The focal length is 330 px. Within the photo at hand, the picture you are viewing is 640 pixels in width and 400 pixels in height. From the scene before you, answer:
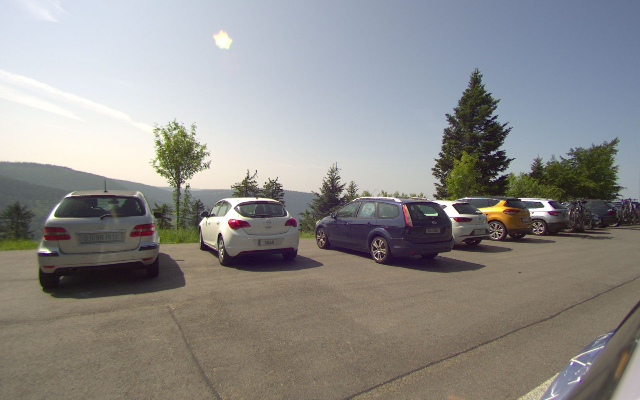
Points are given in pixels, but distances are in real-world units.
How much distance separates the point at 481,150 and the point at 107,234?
25.4m

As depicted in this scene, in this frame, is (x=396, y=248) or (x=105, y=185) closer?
(x=105, y=185)

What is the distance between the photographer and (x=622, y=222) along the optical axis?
67.4ft

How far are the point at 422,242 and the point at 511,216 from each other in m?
6.65

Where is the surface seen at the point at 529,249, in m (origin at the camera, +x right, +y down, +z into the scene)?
(6.22, 1.50, 9.61)

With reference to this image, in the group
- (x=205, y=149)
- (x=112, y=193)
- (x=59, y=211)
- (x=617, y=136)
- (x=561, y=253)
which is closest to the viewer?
(x=59, y=211)

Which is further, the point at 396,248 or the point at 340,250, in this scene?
the point at 340,250

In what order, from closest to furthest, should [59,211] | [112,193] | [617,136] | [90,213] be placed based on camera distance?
[59,211], [112,193], [90,213], [617,136]

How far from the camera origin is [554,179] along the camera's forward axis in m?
44.9

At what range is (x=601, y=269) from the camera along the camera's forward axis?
712 centimetres

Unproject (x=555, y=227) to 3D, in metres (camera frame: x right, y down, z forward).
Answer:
(10.08, 1.26, 13.93)

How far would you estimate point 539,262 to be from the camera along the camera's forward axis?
7785mm

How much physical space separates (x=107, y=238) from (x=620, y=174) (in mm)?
54868

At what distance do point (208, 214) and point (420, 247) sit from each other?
556 cm

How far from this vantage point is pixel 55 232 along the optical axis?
5252 millimetres

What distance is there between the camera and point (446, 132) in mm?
26988

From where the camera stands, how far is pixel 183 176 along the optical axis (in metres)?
13.3

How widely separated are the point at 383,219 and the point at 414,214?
0.74 metres

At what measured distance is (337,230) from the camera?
908 cm

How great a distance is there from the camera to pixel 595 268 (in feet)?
23.6

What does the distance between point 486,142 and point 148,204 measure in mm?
23579

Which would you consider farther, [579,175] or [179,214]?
[579,175]

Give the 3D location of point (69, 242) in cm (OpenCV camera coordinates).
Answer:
(-392, 71, 527)
